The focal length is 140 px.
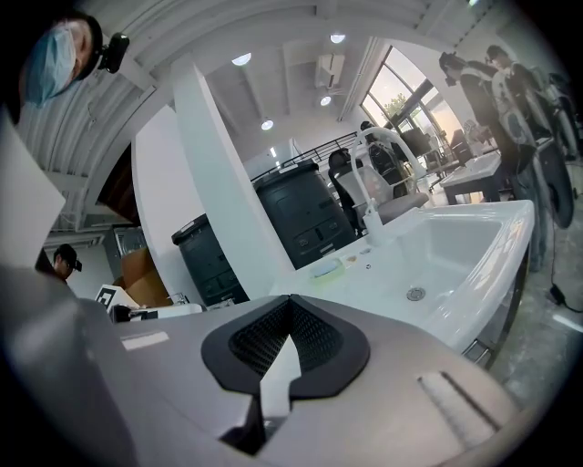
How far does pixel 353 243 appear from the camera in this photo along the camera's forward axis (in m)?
0.513

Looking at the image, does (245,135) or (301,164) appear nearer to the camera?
(301,164)

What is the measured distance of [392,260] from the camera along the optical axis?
1.327ft

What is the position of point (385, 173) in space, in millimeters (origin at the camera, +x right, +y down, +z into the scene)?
(1093, -687, 1385)

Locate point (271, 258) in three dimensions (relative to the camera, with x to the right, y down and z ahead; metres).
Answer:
(-0.088, 0.110, 0.556)

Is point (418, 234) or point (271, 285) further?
point (271, 285)

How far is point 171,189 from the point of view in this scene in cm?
123.3

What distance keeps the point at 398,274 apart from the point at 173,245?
153.1 centimetres

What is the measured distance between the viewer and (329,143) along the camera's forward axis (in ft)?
16.690

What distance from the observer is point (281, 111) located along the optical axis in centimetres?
438.8

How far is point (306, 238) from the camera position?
2.794 feet

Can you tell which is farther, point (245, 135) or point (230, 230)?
point (245, 135)

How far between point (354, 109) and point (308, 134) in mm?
2239

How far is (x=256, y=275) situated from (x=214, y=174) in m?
0.480

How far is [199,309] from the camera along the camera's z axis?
0.142 m

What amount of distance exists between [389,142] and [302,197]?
5.360 ft

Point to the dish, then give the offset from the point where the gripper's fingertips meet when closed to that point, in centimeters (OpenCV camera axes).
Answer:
(327, 269), offset (12.0, 7.1, 33.4)

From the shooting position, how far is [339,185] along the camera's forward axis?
1246 mm
